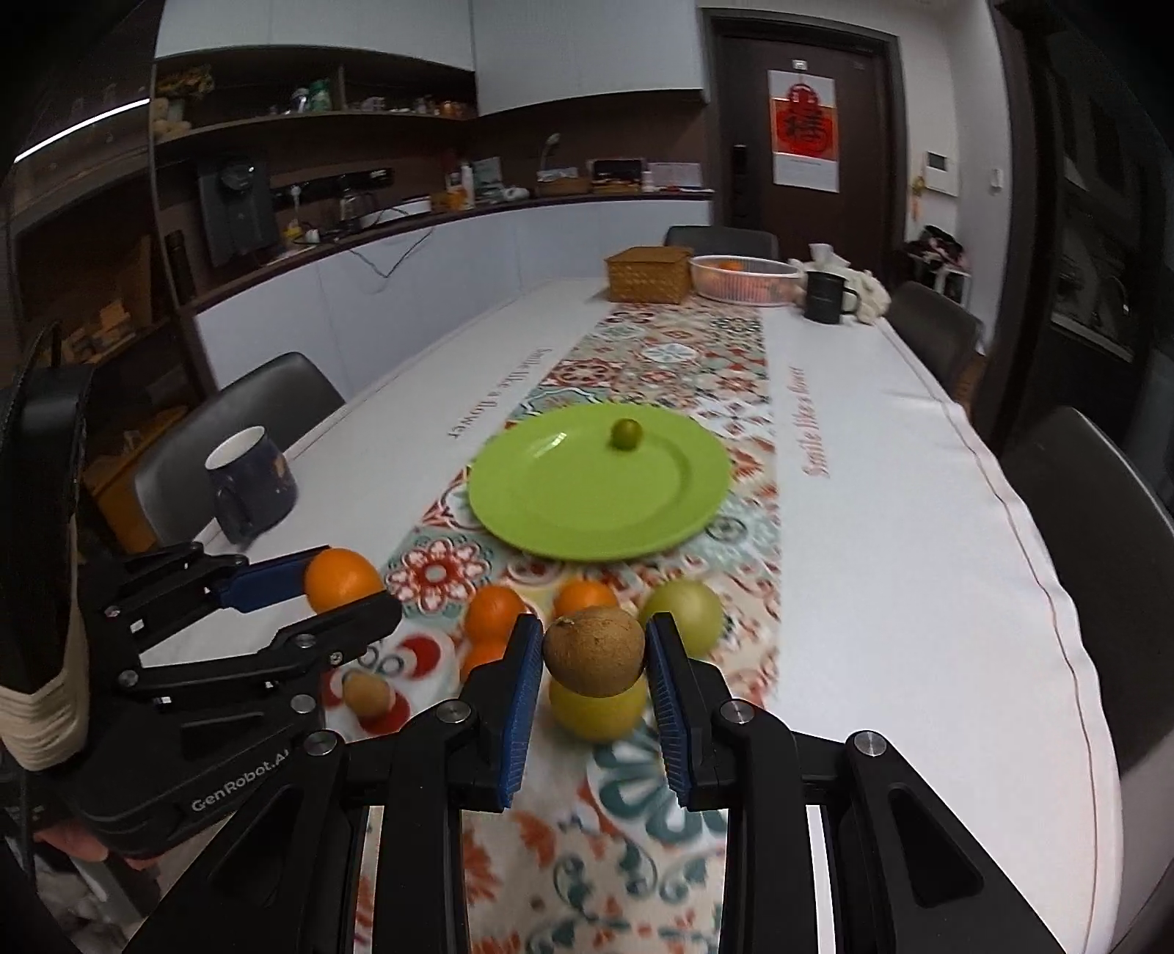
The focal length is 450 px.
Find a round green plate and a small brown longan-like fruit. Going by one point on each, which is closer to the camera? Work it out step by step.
Round green plate: at (552, 488), depth ≈ 37.7 cm
Small brown longan-like fruit: at (365, 693), depth ≈ 21.6 cm
Comparison: 21.6 < 37.7
Answer: small brown longan-like fruit
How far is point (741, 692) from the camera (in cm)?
22.7
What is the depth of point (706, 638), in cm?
22.6
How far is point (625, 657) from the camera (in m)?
0.104
